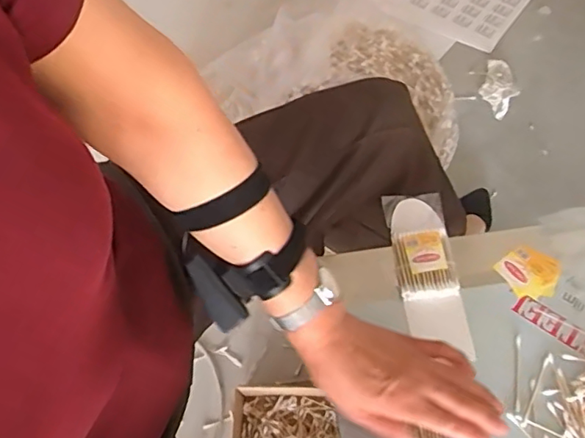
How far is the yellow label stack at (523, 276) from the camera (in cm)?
56.4
